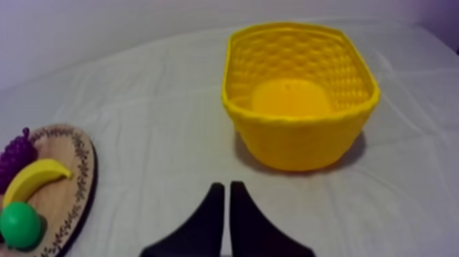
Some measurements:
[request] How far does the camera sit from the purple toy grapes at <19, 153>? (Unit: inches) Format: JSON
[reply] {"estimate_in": 13}
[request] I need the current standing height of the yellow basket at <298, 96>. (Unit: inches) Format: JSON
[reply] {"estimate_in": 4}
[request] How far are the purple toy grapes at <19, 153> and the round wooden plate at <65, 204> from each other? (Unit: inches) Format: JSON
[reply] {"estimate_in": 6}
